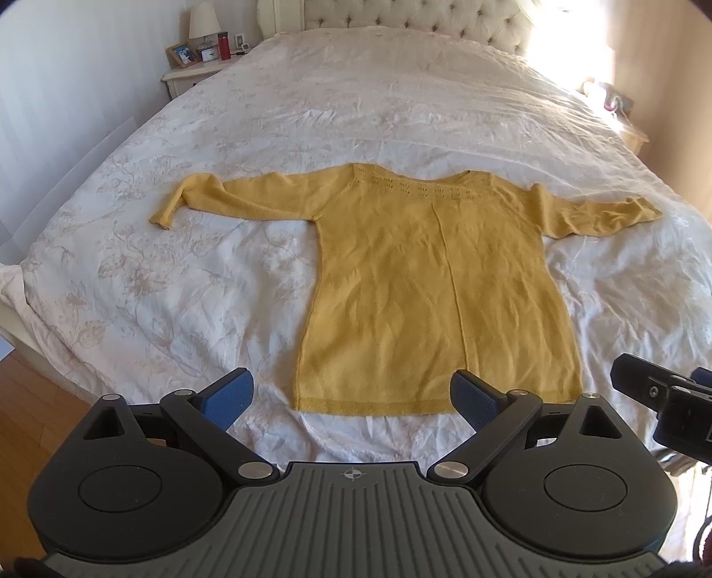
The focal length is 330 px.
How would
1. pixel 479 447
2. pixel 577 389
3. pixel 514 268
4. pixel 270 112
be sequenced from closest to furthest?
pixel 479 447 → pixel 577 389 → pixel 514 268 → pixel 270 112

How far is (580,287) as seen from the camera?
476 mm

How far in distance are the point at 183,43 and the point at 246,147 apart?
5.288 feet

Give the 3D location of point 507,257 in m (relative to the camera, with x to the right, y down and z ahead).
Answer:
(0.258, -0.066, 0.505)

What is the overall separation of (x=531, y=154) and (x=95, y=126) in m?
1.832

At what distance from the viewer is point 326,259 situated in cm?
49.5

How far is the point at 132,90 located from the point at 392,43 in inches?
54.80

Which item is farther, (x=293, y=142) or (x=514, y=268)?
(x=293, y=142)

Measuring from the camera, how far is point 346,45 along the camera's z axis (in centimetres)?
121.9

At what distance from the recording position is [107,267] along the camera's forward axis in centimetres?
43.9

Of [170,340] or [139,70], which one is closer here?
[170,340]

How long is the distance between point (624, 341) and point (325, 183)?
0.611 metres

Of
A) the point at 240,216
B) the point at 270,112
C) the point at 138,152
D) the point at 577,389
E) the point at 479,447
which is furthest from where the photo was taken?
the point at 270,112

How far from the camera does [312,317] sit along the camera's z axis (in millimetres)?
427

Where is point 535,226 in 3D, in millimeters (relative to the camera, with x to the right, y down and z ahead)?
(353, -135, 557)

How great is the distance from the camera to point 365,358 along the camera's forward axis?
0.405 meters

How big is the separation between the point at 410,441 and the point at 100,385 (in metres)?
0.432

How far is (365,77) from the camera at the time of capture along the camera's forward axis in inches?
39.97

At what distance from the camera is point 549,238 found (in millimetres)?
549

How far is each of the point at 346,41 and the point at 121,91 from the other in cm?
119.9

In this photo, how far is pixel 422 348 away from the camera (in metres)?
0.411

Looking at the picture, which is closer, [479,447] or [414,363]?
[479,447]

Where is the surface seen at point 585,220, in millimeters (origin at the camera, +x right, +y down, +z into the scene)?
(498, -164, 563)
